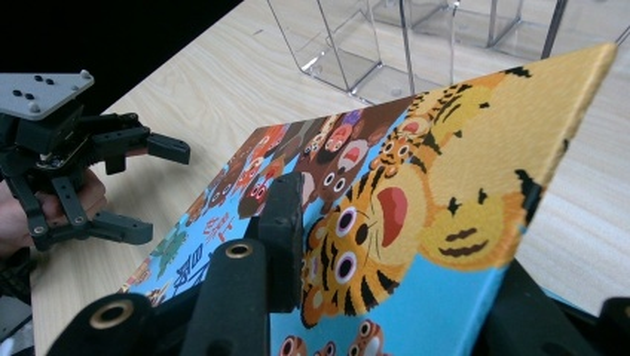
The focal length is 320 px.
Find the distance between the spot at [308, 94] and the camera.
a. 33.8 cm b. 51.9 cm

a.

How far is the cover @ [446, 200] from where the picture was taken?
a. 4.6 cm b. 3.1 cm c. 7.0 cm

c.

Tell me if the spot at [297, 74] is beyond 80 cm from the camera.
a. No b. Yes

a.

How far is the spot at [577, 301] from where the picture was taken?
a. 8.0 cm b. 16.8 cm c. 3.8 cm d. 35.4 cm

b.

whats closer to the camera the spot at [294, 18] or the spot at [434, 37]
a. the spot at [294, 18] b. the spot at [434, 37]

b.

